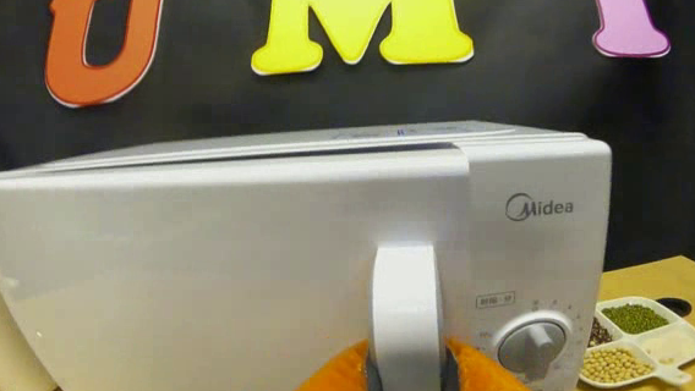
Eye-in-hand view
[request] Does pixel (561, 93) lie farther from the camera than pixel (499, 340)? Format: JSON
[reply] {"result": true}
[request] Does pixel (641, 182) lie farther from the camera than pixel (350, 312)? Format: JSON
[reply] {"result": true}
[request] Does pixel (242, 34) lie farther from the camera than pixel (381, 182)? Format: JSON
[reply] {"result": true}
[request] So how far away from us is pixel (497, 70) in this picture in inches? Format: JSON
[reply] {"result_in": 21.2}
